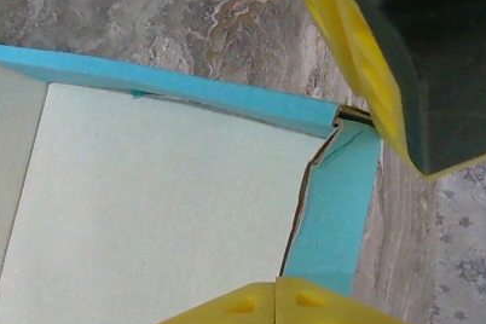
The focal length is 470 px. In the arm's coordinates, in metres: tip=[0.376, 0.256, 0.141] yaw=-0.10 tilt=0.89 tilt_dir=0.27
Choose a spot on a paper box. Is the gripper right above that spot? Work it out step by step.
Paper box: at (70, 198)
Where the gripper would land: (66, 210)
Gap right in the picture ~ 0.003 m
Gap up in the picture ~ 0.003 m
Picture right, in the arm's axes = (cos(yaw), sin(yaw)) = (cos(-0.10), sin(-0.10)) = (0.995, -0.100)
Picture up, in the arm's axes = (-sin(yaw), cos(yaw)) = (0.100, 0.995)
Move = gap right * picture right + gap up * picture up = 0.003 * (0.995, -0.100) + 0.003 * (0.100, 0.995) = (0.003, 0.003) m
Goal = tip + move = (0.376, 0.256) + (0.003, 0.003) = (0.379, 0.259) m
Distance to move = sqrt(0.003**2 + 0.003**2) = 0.004 m
Lined up (within 0.02 m)? 0.004 < 0.02, so yes
